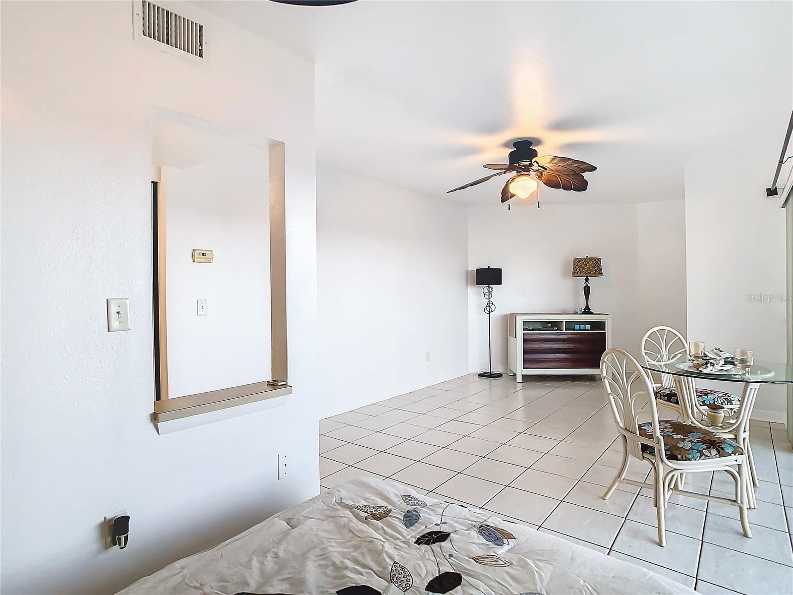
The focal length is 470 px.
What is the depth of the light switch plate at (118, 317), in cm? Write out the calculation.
Opposite edges: (118, 297), (118, 331)
Real span ≈ 11.9 cm
Span in the image = 331 - 297 = 34 px
Depth = focal length * real span / span in the image = 470 * 11.9 / 34 = 164.5 cm
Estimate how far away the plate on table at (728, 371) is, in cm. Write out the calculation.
Opposite edges: (675, 366), (745, 372)
Real span ≈ 38.2 cm
Span in the image = sqrt((745 - 675)^2 + (372 - 366)^2) = 70 px
Depth = focal length * real span / span in the image = 470 * 38.2 / 70 = 256.5 cm
